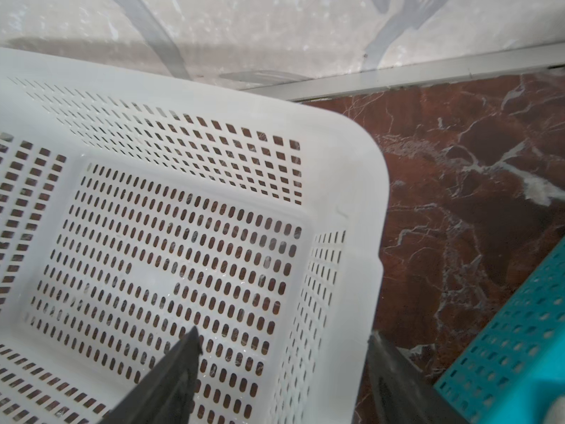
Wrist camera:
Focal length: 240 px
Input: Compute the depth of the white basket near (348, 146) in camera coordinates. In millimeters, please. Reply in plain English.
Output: Maybe 122 millimeters.
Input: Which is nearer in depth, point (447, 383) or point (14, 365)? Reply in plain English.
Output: Point (447, 383) is closest.
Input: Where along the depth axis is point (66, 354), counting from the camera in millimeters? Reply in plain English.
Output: Somewhere near 233 millimeters.
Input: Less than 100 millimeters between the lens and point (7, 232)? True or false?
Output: False.
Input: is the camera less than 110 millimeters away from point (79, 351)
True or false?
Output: False.
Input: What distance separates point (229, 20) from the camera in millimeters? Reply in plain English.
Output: Estimated at 208 millimeters.
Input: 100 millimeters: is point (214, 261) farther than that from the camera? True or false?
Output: True.
